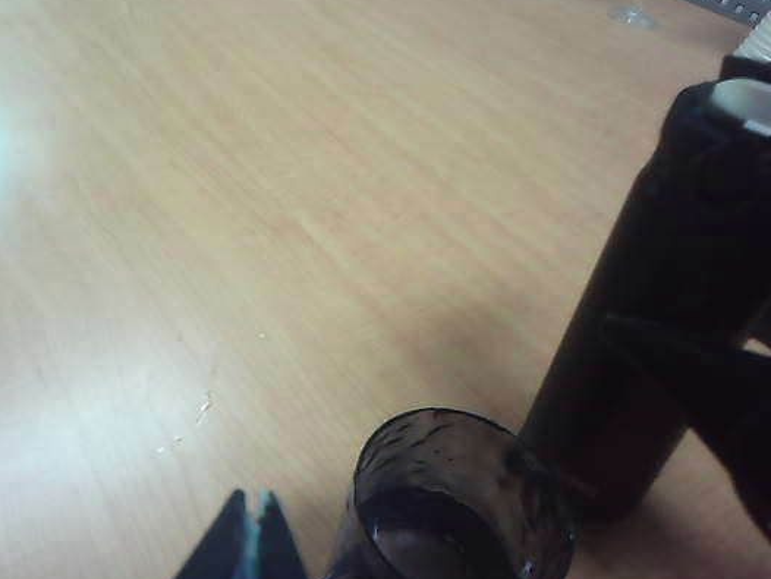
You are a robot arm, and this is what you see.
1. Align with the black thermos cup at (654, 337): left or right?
right
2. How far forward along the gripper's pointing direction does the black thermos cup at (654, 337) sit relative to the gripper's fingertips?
roughly 13.0 cm
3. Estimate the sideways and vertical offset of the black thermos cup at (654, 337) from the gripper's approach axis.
right: 12.9 cm / down: 6.4 cm
